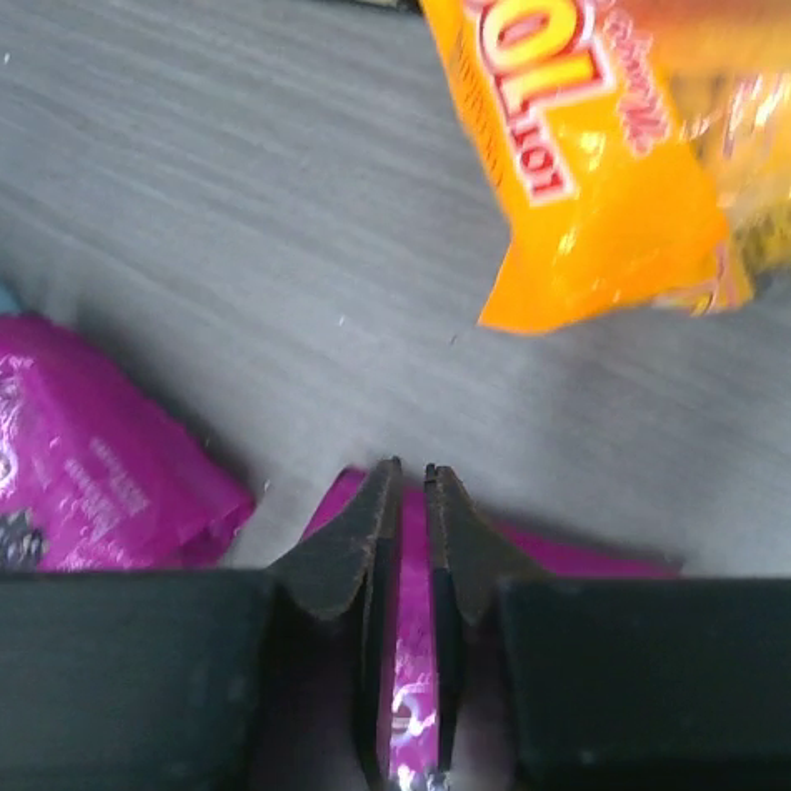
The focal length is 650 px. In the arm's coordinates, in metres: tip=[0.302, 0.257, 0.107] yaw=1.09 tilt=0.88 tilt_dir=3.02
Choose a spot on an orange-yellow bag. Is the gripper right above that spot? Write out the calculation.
Orange-yellow bag: at (640, 170)
Where the gripper would land: (516, 433)
Gap right in the picture ≈ 0.046 m
Gap up in the picture ≈ 0.071 m
Picture right, in the arm's axes = (cos(yaw), sin(yaw)) = (cos(1.09), sin(1.09)) = (0.462, 0.887)
Picture up, in the arm's axes = (-sin(yaw), cos(yaw)) = (-0.887, 0.462)
Move = gap right · picture right + gap up · picture up = 0.046 · (0.462, 0.887) + 0.071 · (-0.887, 0.462) = (-0.042, 0.074) m
Target = tip + move = (0.302, 0.257) + (-0.042, 0.074) = (0.260, 0.331) m
Length of the move = √((-0.042)² + 0.074²) = 0.085 m
Lined up (within 0.02 m)? 0.085 ≥ 0.02, so no
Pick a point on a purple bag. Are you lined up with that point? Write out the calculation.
Purple bag: at (20, 420)
Where the gripper would land: (516, 433)
Gap right in the picture ≈ -0.174 m
Gap up in the picture ≈ 0.002 m
Picture right, in the arm's axes = (cos(yaw), sin(yaw)) = (cos(1.09), sin(1.09)) = (0.462, 0.887)
Picture up, in the arm's axes = (-sin(yaw), cos(yaw)) = (-0.887, 0.462)
Move = gap right · picture right + gap up · picture up = -0.174 · (0.462, 0.887) + 0.002 · (-0.887, 0.462) = (-0.082, -0.153) m
Target = tip + move = (0.302, 0.257) + (-0.082, -0.153) = (0.220, 0.104) m
Length of the move = √((-0.082)² + (-0.153)²) = 0.174 m
Lined up (within 0.02 m)? 0.174 ≥ 0.02, so no
